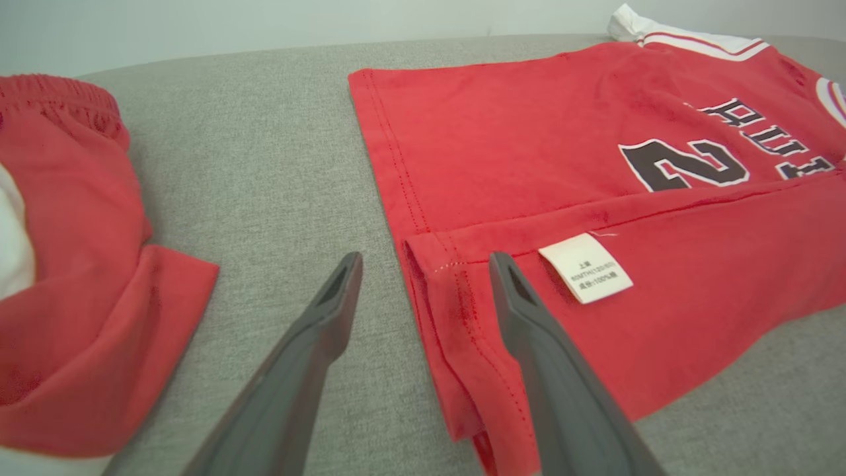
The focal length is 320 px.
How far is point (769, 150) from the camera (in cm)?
19.1
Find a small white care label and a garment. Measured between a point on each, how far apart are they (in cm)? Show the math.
Small white care label: at (595, 276), depth ≈ 13.0 cm
Garment: at (632, 141), depth ≈ 18.8 cm
Difference across the image ≈ 9.0 cm
Depth difference = 18.8 − 13.0 = 5.8 cm
Total distance = √(difference across the image² + depth difference²) = √(9.0² + 5.8²) = 10.7 cm
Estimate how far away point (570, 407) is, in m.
0.060
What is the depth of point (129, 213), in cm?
12.7
